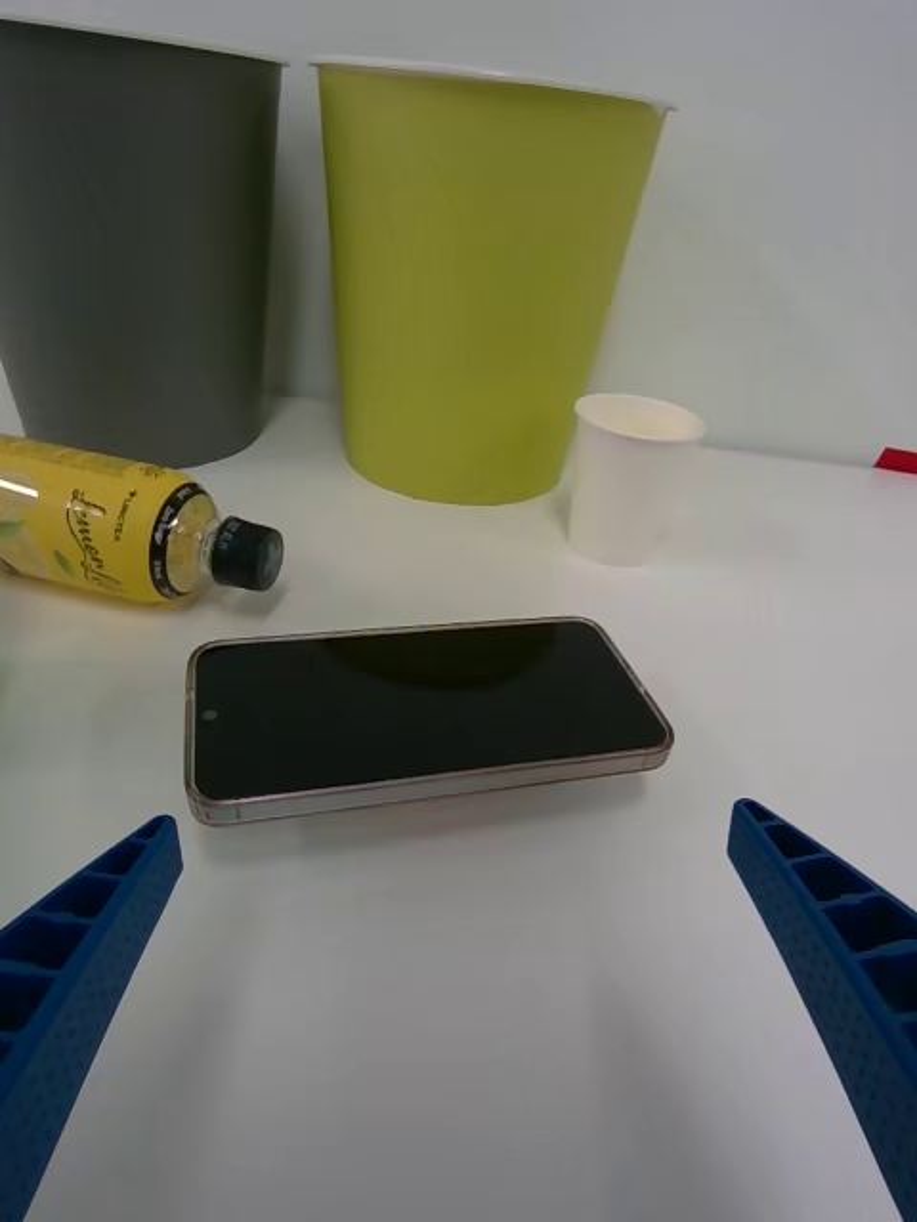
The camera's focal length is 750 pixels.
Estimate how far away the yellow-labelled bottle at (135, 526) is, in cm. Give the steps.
True size ~ 6.0 cm
Edges: (121, 595), (148, 464)
Size in the image = sqrt((148 - 121)**2 + (595 - 464)**2) = 134 px
Depth = focal length * true size / size in the image = 750 * 6.0 / 134 = 33.6 cm
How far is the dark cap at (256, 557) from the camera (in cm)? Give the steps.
True size ~ 3.2 cm
Edges: (212, 547), (281, 564)
Size in the image = sqrt((281 - 212)**2 + (564 - 547)**2) = 71 px
Depth = focal length * true size / size in the image = 750 * 3.2 / 71 = 33.8 cm
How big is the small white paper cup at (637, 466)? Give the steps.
True size ~ 9.8 cm
Edges: (632, 563), (642, 398)
Size in the image = sqrt((642 - 632)**2 + (563 - 398)**2) = 165 px
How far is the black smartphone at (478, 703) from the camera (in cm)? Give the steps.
True size ~ 16.2 cm
Edges: (186, 736), (642, 686)
Size in the image = sqrt((642 - 186)**2 + (736 - 686)**2) = 459 px
Depth = focal length * true size / size in the image = 750 * 16.2 / 459 = 26.5 cm
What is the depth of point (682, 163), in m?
0.52
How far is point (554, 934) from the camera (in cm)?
23.6
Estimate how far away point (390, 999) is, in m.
0.21
